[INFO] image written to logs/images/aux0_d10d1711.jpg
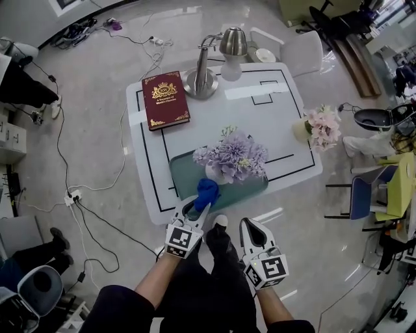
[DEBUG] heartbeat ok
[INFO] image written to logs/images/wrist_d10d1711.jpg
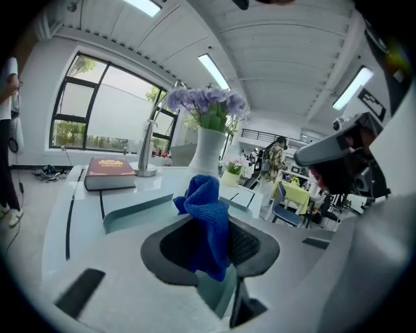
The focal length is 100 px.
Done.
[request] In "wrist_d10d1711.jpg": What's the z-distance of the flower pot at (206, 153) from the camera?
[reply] 18 cm
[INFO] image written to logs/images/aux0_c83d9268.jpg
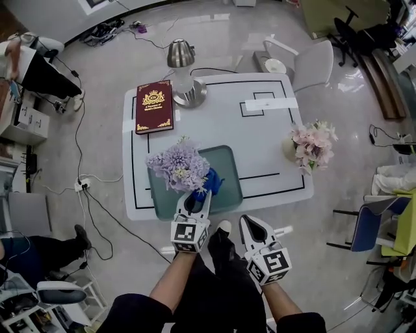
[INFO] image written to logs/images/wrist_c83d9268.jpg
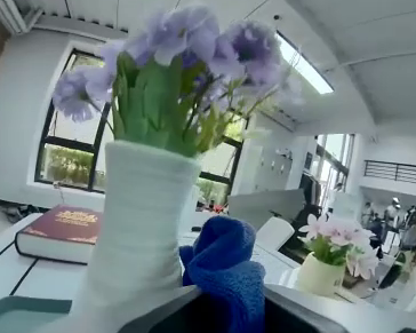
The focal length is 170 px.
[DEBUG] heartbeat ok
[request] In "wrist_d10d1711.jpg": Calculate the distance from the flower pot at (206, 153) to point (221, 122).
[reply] 6 cm
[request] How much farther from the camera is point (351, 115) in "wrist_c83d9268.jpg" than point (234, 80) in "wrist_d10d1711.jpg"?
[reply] 70 cm
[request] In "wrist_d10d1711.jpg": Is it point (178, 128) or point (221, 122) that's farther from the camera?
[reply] point (178, 128)
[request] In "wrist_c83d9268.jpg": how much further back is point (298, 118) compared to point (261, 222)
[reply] 110 cm
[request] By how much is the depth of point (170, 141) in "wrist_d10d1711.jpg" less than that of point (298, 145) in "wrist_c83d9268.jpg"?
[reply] 61 cm
